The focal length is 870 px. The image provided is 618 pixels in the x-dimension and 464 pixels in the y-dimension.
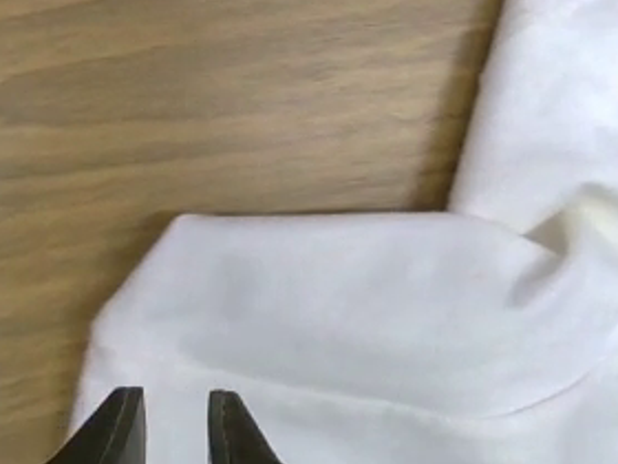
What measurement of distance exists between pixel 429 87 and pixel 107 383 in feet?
0.368

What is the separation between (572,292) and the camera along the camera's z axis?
0.756 ft

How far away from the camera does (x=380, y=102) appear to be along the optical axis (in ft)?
0.747

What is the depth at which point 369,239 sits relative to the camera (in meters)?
0.217

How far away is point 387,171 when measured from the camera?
0.756ft

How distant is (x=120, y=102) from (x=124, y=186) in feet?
0.066

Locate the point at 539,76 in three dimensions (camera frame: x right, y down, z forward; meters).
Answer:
(0.056, -0.038, 0.224)

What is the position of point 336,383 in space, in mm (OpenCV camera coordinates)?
(7, 40, 229)

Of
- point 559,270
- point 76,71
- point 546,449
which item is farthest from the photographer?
point 546,449

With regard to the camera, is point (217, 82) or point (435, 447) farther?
point (435, 447)

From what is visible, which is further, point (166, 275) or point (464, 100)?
point (464, 100)

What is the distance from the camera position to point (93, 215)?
20.8 cm

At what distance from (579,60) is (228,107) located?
0.292 feet

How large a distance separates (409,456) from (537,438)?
0.038 metres

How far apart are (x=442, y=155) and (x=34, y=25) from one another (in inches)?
4.27

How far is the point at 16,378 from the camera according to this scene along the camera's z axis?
20.7 cm

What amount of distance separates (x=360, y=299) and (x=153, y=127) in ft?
0.221

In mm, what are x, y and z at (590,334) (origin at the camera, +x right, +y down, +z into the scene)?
(75, 28, 241)

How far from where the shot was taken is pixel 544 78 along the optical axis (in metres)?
0.224

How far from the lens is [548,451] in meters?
0.249

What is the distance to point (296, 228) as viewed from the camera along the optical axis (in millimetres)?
213

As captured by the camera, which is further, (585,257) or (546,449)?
(546,449)

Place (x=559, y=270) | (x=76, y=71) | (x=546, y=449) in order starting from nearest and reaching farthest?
(x=76, y=71), (x=559, y=270), (x=546, y=449)
